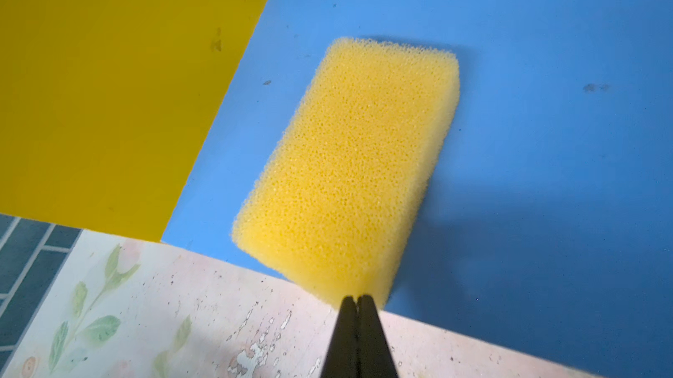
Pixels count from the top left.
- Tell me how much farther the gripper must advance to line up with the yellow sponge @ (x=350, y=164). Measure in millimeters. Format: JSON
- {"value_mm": 45}
